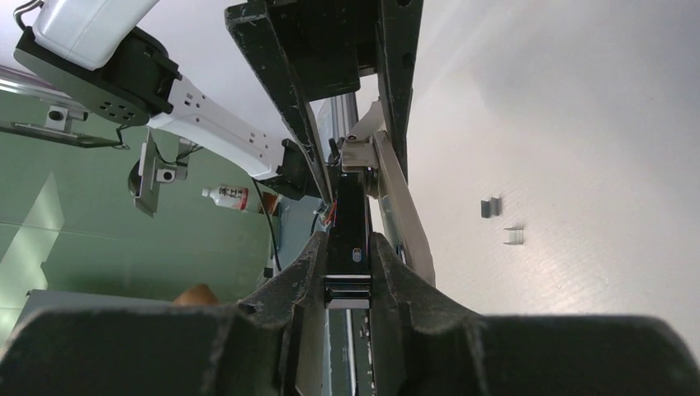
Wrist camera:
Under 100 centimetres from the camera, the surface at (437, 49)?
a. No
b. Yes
b.

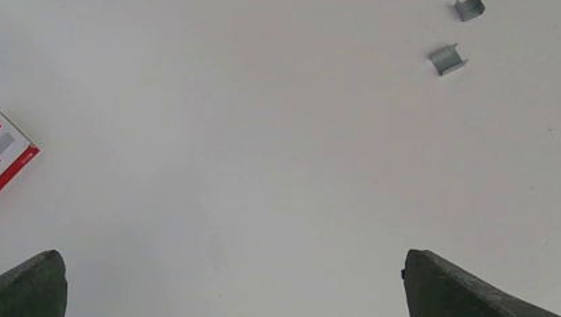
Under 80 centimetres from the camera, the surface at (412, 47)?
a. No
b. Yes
b.

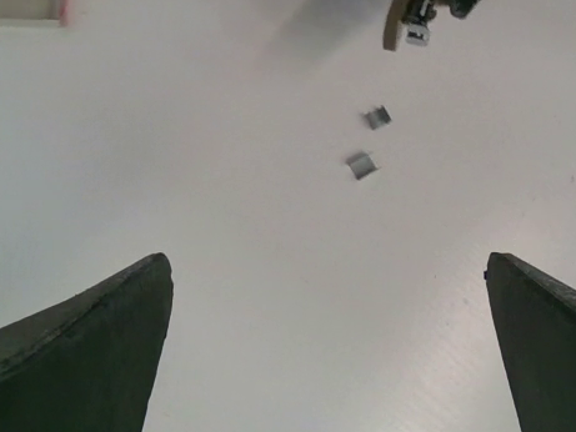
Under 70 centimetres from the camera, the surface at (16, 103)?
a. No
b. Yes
b.

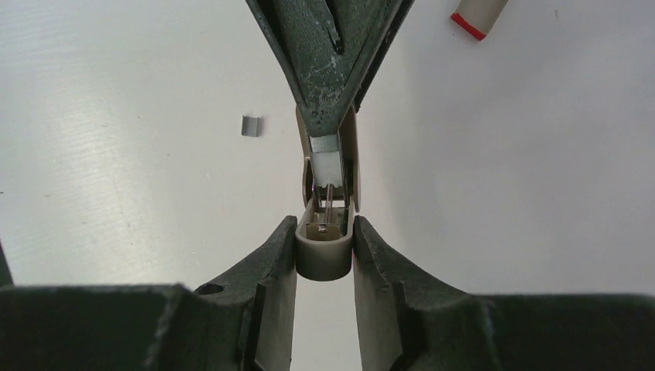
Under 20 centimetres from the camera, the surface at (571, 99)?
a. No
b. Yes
a.

